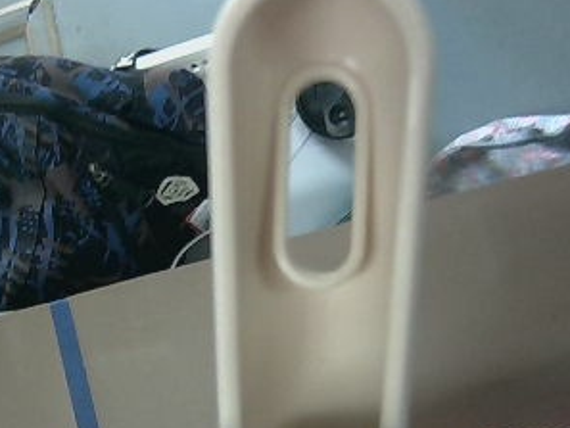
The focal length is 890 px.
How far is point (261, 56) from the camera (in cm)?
12.9
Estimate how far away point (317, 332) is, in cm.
14.5
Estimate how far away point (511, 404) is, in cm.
34.2
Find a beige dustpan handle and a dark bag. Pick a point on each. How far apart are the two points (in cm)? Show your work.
Beige dustpan handle: pixel (311, 346), depth ≈ 14.6 cm
Dark bag: pixel (54, 173), depth ≈ 102.6 cm
Offset across the image ≈ 27.1 cm
Depth offset = 102.6 - 14.6 = 88.0 cm
Straight-line distance = √(offset across the image² + depth offset²) = √(27.1² + 88.0²) = 92.1 cm
